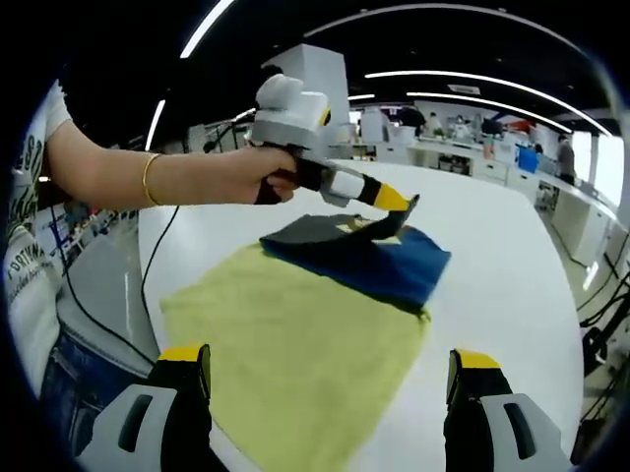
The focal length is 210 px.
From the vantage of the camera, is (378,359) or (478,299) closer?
(378,359)

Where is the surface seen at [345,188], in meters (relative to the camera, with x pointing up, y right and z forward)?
(0.060, 0.019, 0.191)

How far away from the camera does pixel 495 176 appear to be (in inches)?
59.79

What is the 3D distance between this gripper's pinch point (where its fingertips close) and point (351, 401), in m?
0.085

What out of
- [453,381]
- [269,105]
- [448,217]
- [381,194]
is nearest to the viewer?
[453,381]

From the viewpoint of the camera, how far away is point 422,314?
22.3 centimetres

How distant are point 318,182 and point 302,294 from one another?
153 mm

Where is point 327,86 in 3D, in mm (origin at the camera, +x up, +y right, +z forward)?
(2510, 28, 2429)

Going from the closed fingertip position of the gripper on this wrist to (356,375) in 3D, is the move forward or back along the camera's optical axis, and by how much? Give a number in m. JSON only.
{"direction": "forward", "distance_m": 0.046}

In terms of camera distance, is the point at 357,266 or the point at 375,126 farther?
the point at 375,126

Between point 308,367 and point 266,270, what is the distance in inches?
7.44

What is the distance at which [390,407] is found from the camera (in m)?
0.140

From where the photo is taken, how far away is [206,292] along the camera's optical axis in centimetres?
30.2

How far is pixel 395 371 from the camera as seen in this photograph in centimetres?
16.9

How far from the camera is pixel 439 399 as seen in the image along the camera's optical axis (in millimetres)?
133

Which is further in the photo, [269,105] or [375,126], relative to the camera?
[375,126]

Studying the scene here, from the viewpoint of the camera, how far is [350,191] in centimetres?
19.4

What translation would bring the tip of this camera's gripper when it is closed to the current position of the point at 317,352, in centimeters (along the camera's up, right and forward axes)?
(-5.1, -2.0, 7.4)

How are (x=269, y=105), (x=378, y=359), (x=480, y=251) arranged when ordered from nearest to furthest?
(x=269, y=105) < (x=378, y=359) < (x=480, y=251)

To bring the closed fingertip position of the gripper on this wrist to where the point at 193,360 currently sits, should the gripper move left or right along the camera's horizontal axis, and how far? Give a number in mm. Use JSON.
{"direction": "left", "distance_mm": 73}

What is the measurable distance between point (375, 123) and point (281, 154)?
99.53 inches

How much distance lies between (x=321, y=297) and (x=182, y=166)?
23.0cm

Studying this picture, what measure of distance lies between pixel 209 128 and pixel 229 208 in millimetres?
5419

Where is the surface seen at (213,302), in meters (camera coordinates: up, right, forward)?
(-0.079, -0.173, 0.282)

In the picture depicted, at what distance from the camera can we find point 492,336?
16.6 centimetres

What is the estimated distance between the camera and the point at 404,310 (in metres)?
0.235

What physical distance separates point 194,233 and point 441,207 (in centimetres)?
69.4
